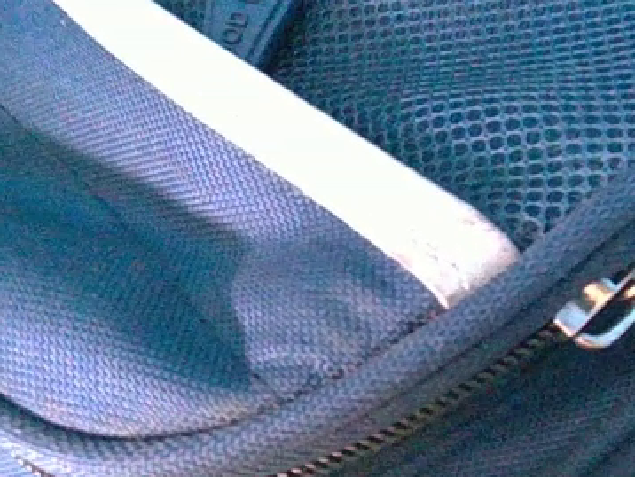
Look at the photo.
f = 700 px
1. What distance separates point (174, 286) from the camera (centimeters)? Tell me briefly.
Roughly 9.2 cm.
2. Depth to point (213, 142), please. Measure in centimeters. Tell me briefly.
9.4 cm, roughly.
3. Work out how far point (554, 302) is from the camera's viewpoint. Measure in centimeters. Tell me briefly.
Roughly 7.4 cm.
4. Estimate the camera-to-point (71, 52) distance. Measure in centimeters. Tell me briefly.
About 10.9 cm.
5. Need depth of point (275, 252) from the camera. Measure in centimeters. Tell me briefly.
It's roughly 8.7 cm from the lens.
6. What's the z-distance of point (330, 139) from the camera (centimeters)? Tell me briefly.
Close to 8.6 cm.
